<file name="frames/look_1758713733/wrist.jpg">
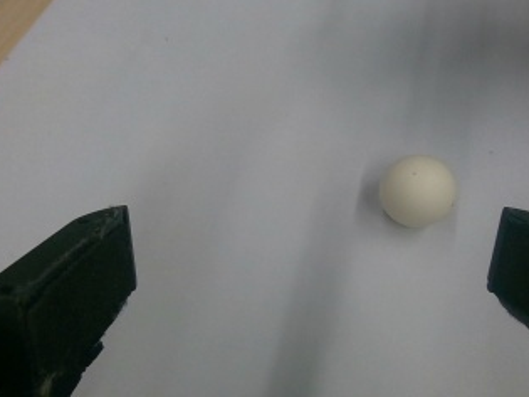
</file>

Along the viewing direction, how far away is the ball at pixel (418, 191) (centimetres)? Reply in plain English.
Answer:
18.3 cm.
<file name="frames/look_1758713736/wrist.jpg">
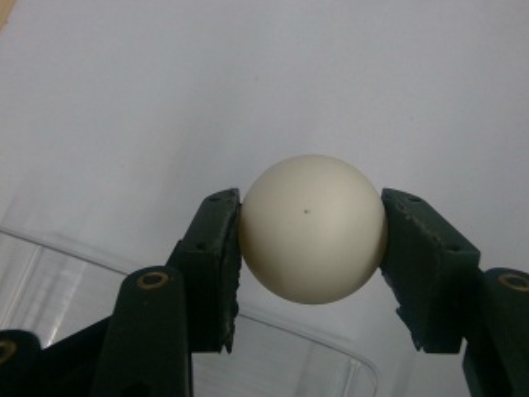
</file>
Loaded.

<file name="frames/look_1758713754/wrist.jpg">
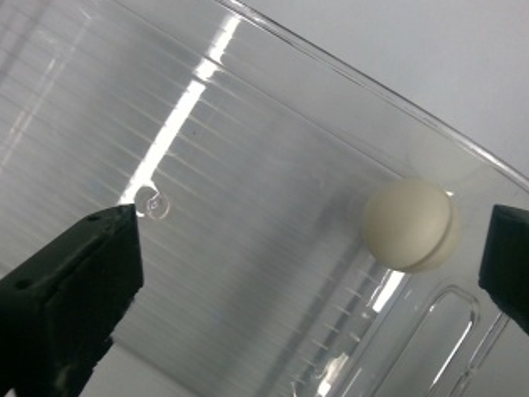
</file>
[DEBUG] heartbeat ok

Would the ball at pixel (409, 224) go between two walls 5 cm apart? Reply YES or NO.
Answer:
YES
